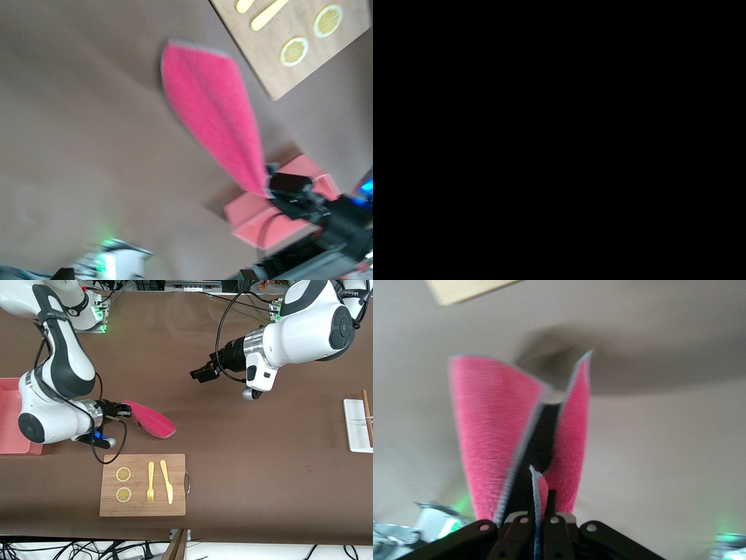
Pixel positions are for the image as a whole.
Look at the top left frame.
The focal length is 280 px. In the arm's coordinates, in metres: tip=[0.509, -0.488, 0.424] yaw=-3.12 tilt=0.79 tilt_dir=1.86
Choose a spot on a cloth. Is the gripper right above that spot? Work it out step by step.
Cloth: pixel (212, 111)
Where the gripper would land: (96, 17)
Offset right in the image ≈ 0.181 m
Offset up in the image ≈ -0.171 m
Image right, in the arm's axes = (cos(yaw), sin(yaw)) = (cos(-3.12), sin(-3.12)) = (-1.000, -0.022)
Image up, in the arm's axes = (-sin(yaw), cos(yaw)) = (0.022, -1.000)
Move = offset right × image right + offset up × image up = 0.181 × (-1.000, -0.022) + (-0.171) × (0.022, -1.000) = (-0.185, 0.167) m
Target = tip + move = (0.509, -0.488) + (-0.185, 0.167) = (0.324, -0.321) m
Length of the move = √((-0.185)² + 0.167²) = 0.249 m
Lined up (within 0.02 m)? 0.249 ≥ 0.02, so no
